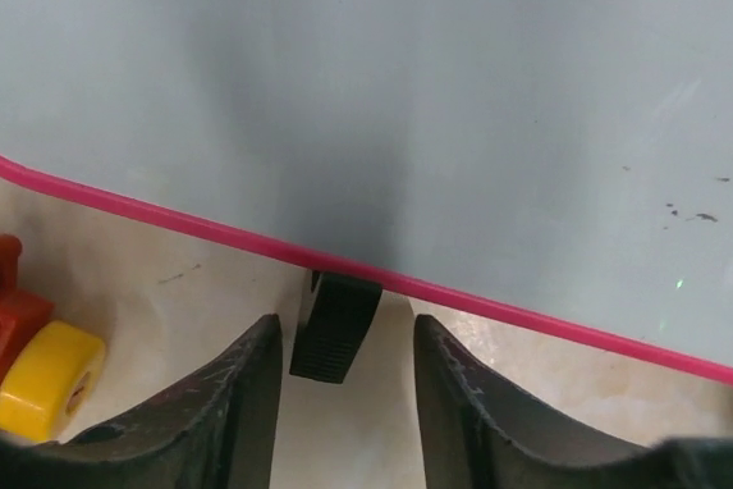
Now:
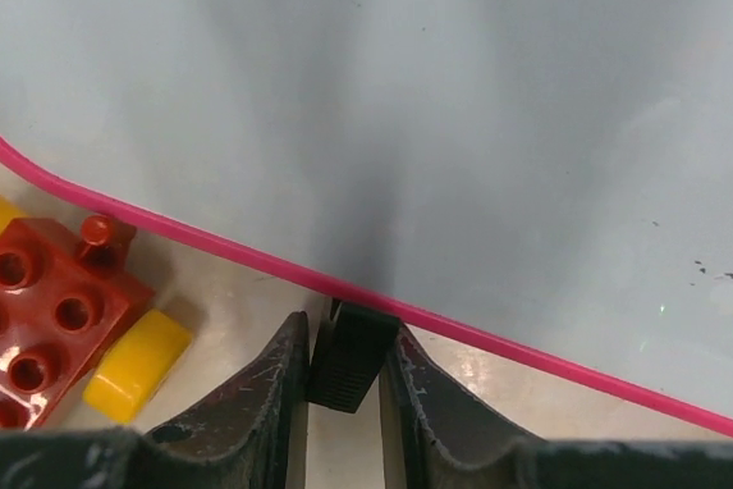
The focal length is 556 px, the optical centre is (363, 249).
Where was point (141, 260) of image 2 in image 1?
[33, 274]
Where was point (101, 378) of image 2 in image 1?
[8, 396]
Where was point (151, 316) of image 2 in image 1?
[51, 328]
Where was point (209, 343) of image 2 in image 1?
[129, 344]
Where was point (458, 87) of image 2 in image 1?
[309, 37]
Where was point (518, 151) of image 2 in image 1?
[388, 92]
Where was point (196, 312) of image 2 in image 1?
[107, 316]
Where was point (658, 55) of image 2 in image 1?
out of view
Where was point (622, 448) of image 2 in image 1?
on the gripper
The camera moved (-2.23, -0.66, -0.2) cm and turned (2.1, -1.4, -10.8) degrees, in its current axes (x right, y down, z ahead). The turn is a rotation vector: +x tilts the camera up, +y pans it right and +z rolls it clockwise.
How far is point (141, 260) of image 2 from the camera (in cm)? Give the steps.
In image 1: (33, 274)
Lens distortion: small
Without the rotation = (33, 274) rotated by (-2.1, 1.4, 10.8) degrees = (50, 234)
Disparity in x = 50 − 141 = -91 px
Pixels from centre = 50 − 363 = -313 px
Depth = (focal length × move right − pixels from centre × move ahead) / disparity = (556 × (-2.23) − (-313) × (-0.2)) / (-91) = (-1239.88 − 62.6) / (-91) = -1302.48 / (-91) = 14.3 cm
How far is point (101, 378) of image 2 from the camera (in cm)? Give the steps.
In image 1: (8, 396)
Lens distortion: small
Without the rotation = (8, 396) rotated by (-2.1, 1.4, 10.8) degrees = (1, 348)
Disparity in x = 1 − 101 = -100 px
Pixels from centre = 1 − 363 = -362 px
Depth = (focal length × move right − pixels from centre × move ahead) / disparity = (556 × (-2.23) − (-362) × (-0.2)) / (-100) = (-1239.88 − 72.4) / (-100) = -1312.28 / (-100) = 13.1 cm
